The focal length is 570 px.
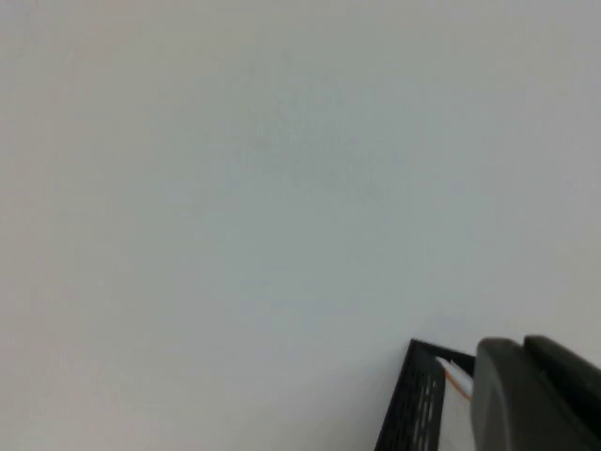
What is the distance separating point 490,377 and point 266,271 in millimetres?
504

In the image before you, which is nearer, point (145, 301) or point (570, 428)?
point (570, 428)

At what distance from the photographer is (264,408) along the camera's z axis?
0.624 meters

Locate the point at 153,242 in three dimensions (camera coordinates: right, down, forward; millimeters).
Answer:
(-144, 10, 571)

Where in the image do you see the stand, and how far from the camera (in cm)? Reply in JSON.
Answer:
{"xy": [408, 404], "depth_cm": 62.2}

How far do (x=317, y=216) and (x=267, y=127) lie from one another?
107mm

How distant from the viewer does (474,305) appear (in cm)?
65.4

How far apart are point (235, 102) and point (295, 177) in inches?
3.79

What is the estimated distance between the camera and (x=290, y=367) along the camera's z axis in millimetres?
626

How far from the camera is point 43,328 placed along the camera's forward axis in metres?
0.557

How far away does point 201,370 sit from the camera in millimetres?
601

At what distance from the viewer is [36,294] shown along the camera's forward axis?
55.3cm

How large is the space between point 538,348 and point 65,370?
1.809 ft

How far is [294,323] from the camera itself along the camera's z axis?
61.9 centimetres

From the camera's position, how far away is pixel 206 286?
0.590 meters

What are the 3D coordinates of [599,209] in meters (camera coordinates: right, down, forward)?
(0.351, -0.028, 0.664)

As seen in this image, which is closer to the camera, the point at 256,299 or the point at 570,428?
the point at 570,428
